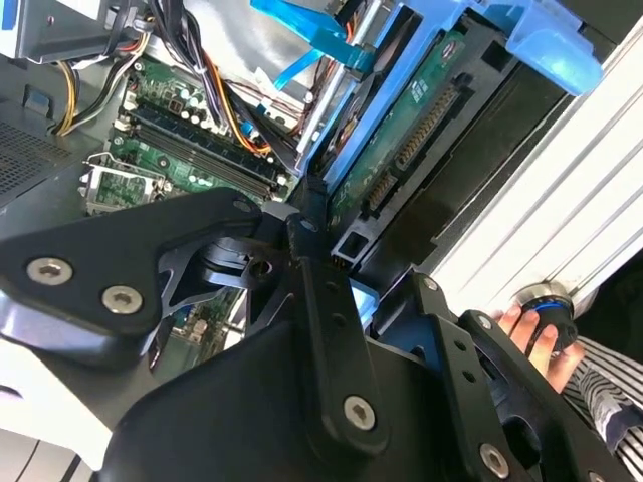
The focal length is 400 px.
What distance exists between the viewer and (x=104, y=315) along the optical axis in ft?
0.214

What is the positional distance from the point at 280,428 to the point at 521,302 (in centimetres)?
46.3

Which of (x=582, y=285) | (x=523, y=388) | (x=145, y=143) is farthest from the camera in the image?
(x=582, y=285)

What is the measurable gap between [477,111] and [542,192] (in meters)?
0.352

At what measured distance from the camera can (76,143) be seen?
1.171ft

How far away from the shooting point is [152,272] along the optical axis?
7.8cm

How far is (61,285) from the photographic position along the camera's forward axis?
2.59 inches

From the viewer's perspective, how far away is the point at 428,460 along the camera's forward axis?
71mm

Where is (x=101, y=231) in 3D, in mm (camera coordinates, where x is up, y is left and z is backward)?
(1, 44, -81)

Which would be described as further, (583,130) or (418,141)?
(583,130)

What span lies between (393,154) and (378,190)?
0.011m

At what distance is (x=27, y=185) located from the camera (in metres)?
0.285

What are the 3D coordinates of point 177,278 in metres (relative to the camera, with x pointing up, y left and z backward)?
(-0.010, 0.036, -0.099)

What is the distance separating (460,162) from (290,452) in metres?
0.086

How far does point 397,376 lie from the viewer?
0.087 meters

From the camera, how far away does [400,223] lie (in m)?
0.123

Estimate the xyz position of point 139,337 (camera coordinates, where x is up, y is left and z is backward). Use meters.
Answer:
(-0.017, 0.030, -0.066)

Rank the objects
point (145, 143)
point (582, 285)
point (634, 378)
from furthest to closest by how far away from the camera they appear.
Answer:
point (634, 378) > point (582, 285) > point (145, 143)

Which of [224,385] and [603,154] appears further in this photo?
[603,154]

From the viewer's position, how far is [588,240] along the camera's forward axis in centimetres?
43.1

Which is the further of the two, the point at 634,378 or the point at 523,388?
the point at 634,378

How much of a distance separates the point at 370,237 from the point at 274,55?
10.88 inches

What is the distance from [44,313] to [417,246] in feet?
0.320
